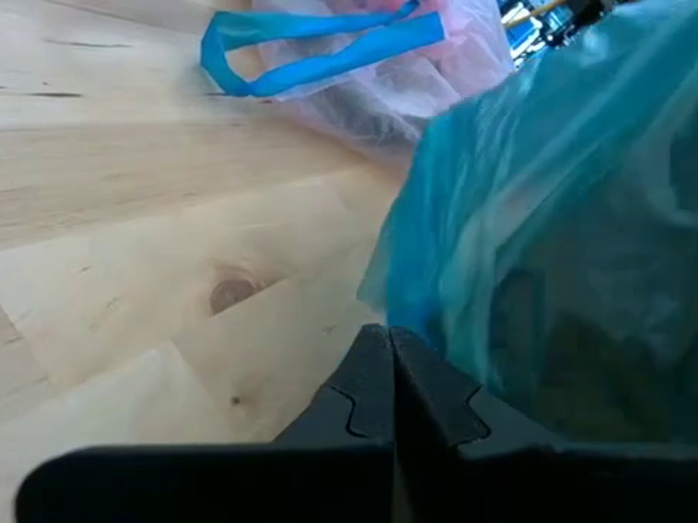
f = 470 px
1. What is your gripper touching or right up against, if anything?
A translucent teal plastic bag
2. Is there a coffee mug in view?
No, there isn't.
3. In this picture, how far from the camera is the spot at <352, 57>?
Depth: 26.6 cm.
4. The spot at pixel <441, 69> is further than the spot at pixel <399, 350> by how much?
Roughly 26.2 cm.
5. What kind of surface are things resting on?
They are on a light wooden surface with visible grain and knots.
